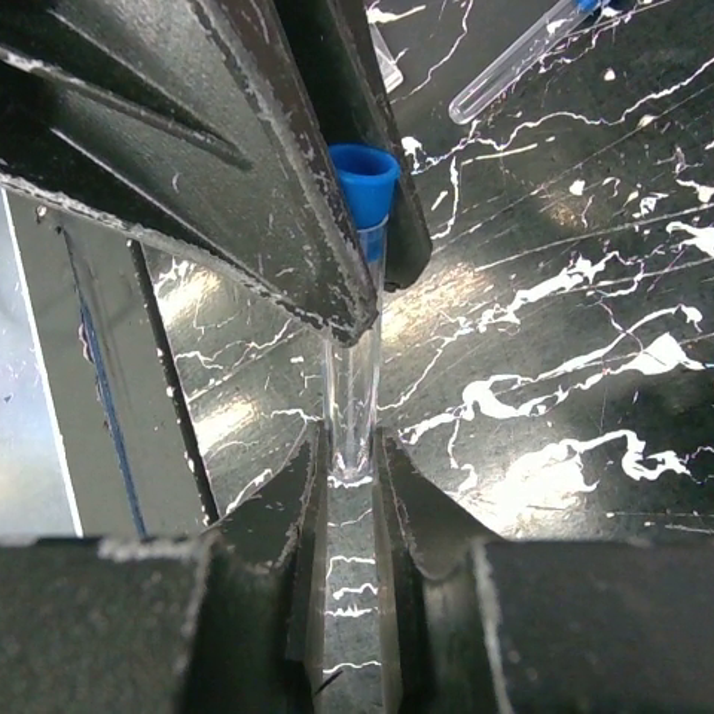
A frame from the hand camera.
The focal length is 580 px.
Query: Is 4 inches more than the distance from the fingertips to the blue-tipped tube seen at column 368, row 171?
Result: yes
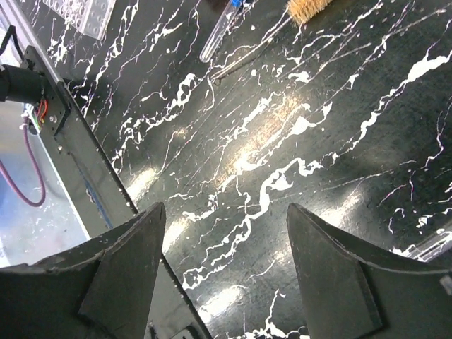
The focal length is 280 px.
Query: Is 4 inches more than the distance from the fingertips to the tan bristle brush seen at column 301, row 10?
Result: no
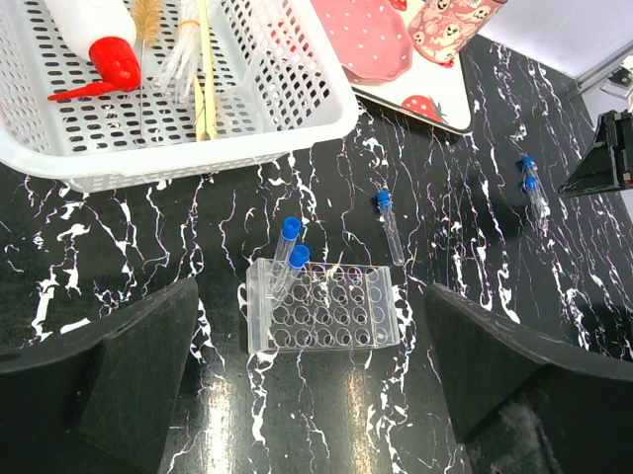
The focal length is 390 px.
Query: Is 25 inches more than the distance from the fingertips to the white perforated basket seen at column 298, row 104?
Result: yes
